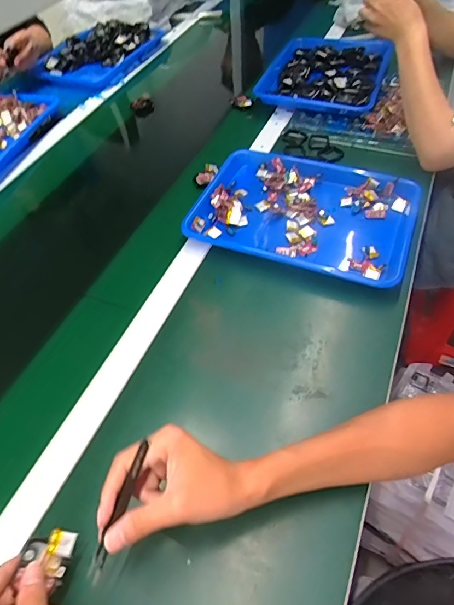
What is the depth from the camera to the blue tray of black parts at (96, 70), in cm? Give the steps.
Opposite edges: (48, 82), (160, 30)
True size parallel to the image plane ~ 32.4 cm
Size in the image = sqrt((160 - 48)**2 + (82 - 30)**2) = 123 px
Focal length ~ 440 px
Depth = focal length * true size / size in the image = 440 * 32.4 / 123 = 115.9 cm
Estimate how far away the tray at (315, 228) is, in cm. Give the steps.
Opposite edges: (202, 192), (411, 242)
True size parallel to the image plane ~ 34.3 cm
Size in the image = sqrt((411 - 202)**2 + (242 - 192)**2) = 215 px
Depth = focal length * true size / size in the image = 440 * 34.3 / 215 = 70.2 cm
